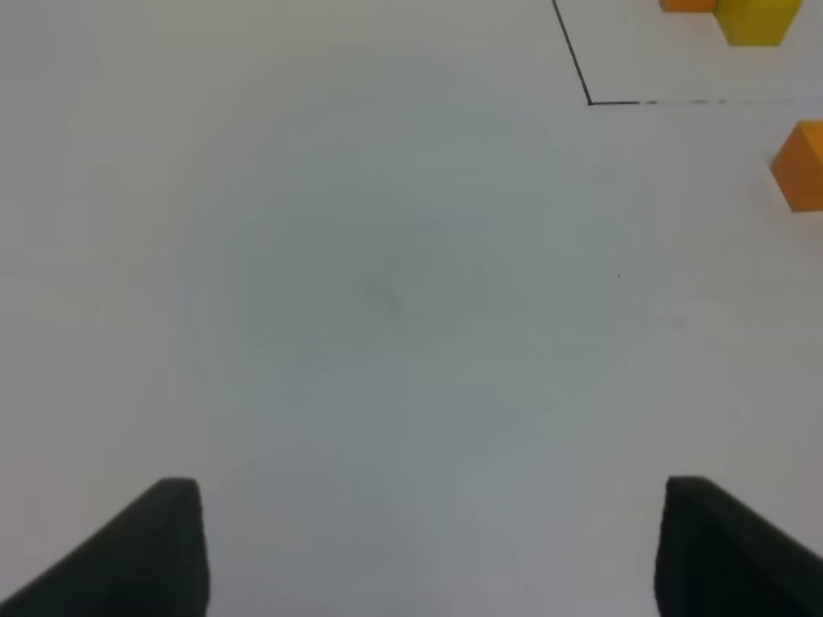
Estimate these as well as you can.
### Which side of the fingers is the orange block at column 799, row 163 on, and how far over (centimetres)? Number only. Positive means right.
22.5

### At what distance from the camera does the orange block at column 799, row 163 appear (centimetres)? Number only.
46.8

